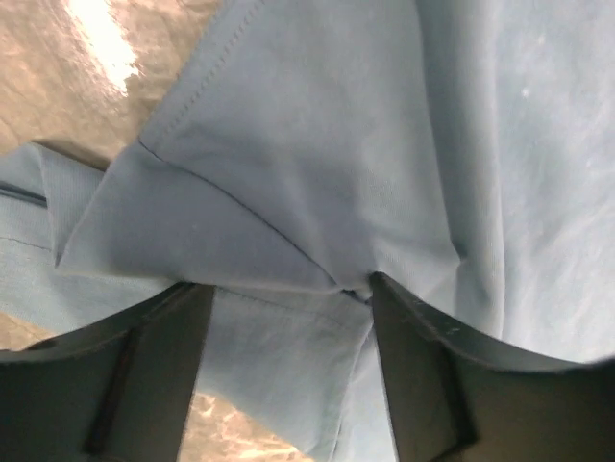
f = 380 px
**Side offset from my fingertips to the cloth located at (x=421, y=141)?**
4.8 centimeters to the right

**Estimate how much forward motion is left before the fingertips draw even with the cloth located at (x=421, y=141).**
3.4 centimeters

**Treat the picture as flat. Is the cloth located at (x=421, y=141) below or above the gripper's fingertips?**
above

